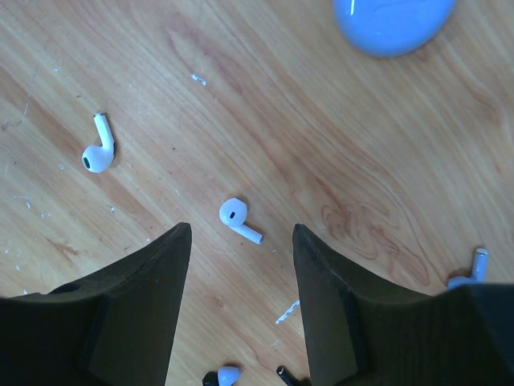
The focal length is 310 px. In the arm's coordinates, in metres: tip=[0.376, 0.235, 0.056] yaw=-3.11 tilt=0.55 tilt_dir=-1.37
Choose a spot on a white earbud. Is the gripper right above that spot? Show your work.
White earbud: pixel (238, 218)
Where the gripper would land: (250, 203)
Offset right in the image ≈ -0.005 m
Offset up in the image ≈ -0.007 m
Image right, in the arm's axes = (cos(yaw), sin(yaw)) = (cos(-3.11), sin(-3.11)) = (-1.000, -0.032)
Image up, in the arm's axes = (-sin(yaw), cos(yaw)) = (0.032, -1.000)
Move = offset right × image right + offset up × image up = -0.005 × (-1.000, -0.032) + (-0.007) × (0.032, -1.000) = (0.005, 0.007) m
Goal = tip + move = (0.376, 0.235) + (0.005, 0.007) = (0.381, 0.242) m
Distance to move = √(0.005² + 0.007²) = 0.009 m
Lined up (within 0.02 m)? 0.009 < 0.02, so yes
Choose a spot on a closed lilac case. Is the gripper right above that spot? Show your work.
Closed lilac case: pixel (393, 21)
Where the gripper would land: (250, 203)
Offset right in the image ≈ 0.063 m
Offset up in the image ≈ 0.092 m
Image right, in the arm's axes = (cos(yaw), sin(yaw)) = (cos(-3.11), sin(-3.11)) = (-1.000, -0.032)
Image up, in the arm's axes = (-sin(yaw), cos(yaw)) = (0.032, -1.000)
Move = offset right × image right + offset up × image up = 0.063 × (-1.000, -0.032) + 0.092 × (0.032, -1.000) = (-0.060, -0.094) m
Goal = tip + move = (0.376, 0.235) + (-0.060, -0.094) = (0.316, 0.141) m
Distance to move = √((-0.060)² + (-0.094)²) = 0.112 m
Lined up (within 0.02 m)? 0.112 ≥ 0.02, so no
